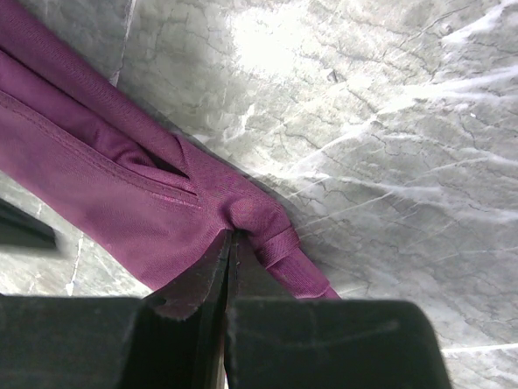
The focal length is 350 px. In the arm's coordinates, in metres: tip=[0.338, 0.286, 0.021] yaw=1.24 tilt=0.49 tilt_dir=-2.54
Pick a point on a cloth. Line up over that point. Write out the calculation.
Cloth: at (151, 197)
Going straight down, the gripper lands at: (239, 228)
Offset right in the picture ~ -0.035 m
Offset up in the picture ~ 0.015 m
Picture right, in the arm's axes = (cos(yaw), sin(yaw)) = (cos(1.24), sin(1.24)) = (0.325, 0.946)
Picture up, in the arm's axes = (-sin(yaw), cos(yaw)) = (-0.946, 0.325)
Move = offset right * picture right + offset up * picture up = -0.035 * (0.325, 0.946) + 0.015 * (-0.946, 0.325) = (-0.026, -0.028) m
Goal = tip + move = (0.338, 0.286) + (-0.026, -0.028) = (0.312, 0.258) m
Distance to move = sqrt((-0.026)**2 + (-0.028)**2) = 0.038 m
Already lined up (within 0.02 m)? 0.038 >= 0.02, so no
